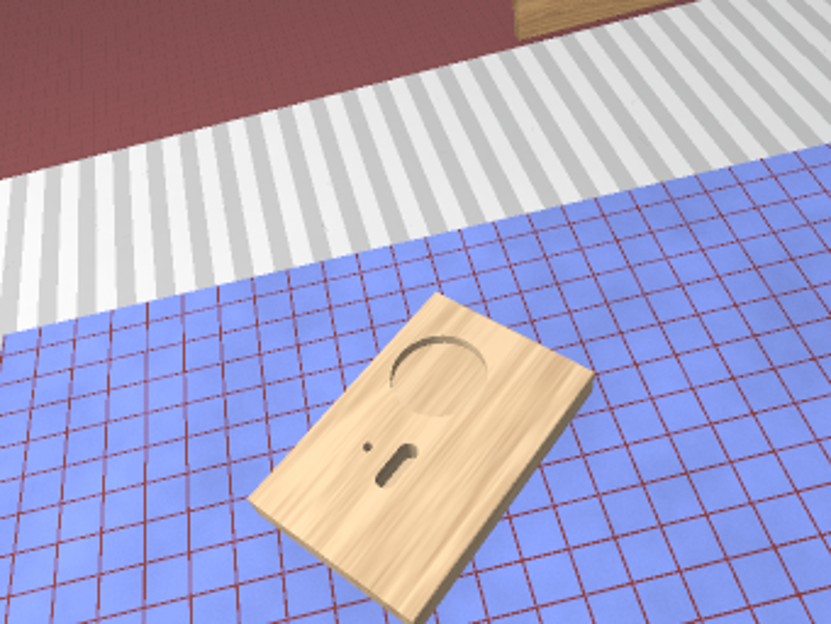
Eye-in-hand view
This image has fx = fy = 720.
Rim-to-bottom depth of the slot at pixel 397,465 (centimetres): 1.2
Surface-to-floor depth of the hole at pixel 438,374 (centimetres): 0.5
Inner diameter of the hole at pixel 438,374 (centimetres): 4.1
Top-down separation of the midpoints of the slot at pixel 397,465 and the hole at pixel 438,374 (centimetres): 4.4
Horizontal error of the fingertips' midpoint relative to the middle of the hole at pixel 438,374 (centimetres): 14.2
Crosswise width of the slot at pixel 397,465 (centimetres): 0.8
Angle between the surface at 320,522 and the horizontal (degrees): 0
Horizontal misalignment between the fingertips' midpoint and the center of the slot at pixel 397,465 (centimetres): 10.3
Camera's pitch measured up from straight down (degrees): 40
